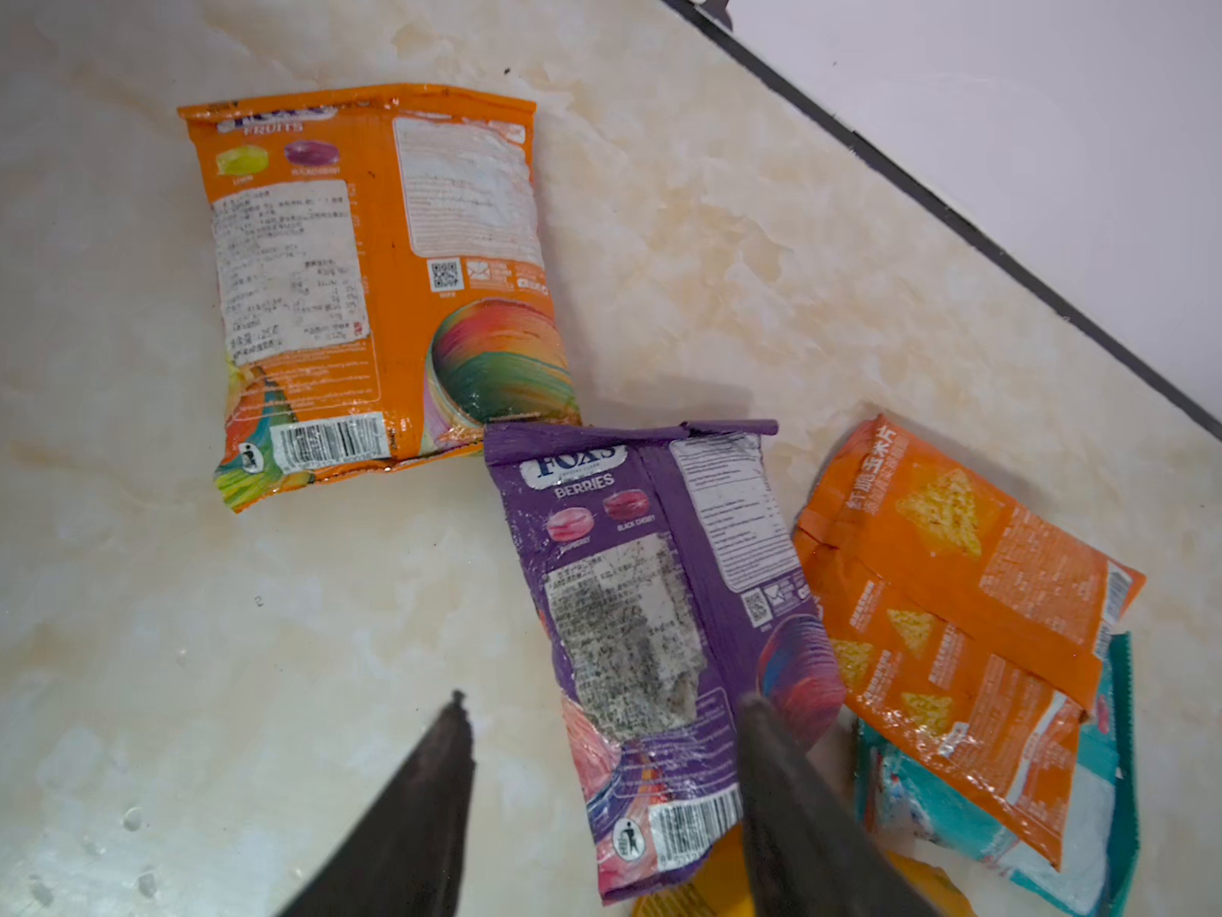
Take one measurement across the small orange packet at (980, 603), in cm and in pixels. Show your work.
Real span ~ 12.2 cm
Edge pixels: (895, 743), (1034, 516)
Apparent span = sqrt((1034 - 895)**2 + (743 - 516)**2) = 266 px
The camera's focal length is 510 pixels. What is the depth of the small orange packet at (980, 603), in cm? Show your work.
Distance = focal length * real span / apparent span = 510 * 12.2 / 266 = 23.4 cm
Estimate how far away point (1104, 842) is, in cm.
24.5
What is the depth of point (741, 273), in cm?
27.8
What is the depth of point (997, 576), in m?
0.238
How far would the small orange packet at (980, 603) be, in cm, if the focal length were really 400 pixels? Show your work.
Distance = focal length * real span / apparent span = 400 * 12.2 / 266 = 18.3 cm
